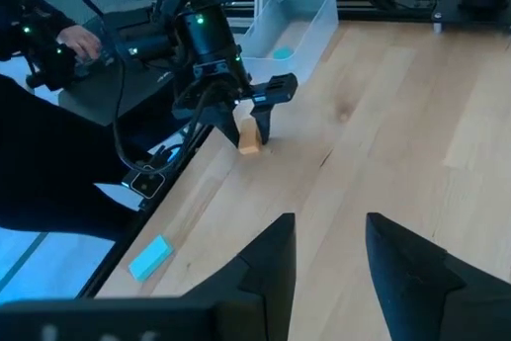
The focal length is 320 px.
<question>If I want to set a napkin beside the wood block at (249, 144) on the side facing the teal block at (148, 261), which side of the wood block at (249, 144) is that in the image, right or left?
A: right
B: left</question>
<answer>B</answer>
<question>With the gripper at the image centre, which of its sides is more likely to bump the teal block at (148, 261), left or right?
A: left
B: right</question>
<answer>A</answer>
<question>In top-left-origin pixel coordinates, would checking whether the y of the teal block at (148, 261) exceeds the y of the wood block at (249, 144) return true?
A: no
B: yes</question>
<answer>B</answer>
